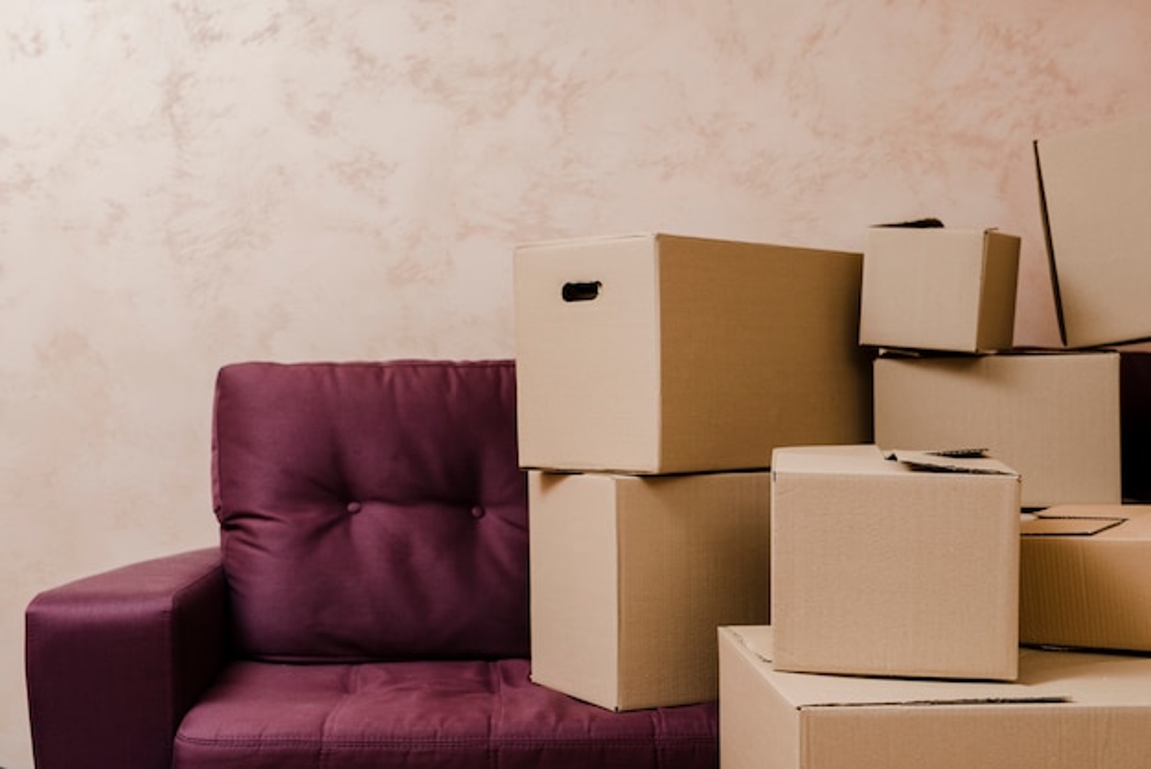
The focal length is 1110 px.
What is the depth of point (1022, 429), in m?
1.50
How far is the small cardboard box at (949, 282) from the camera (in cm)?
153.2
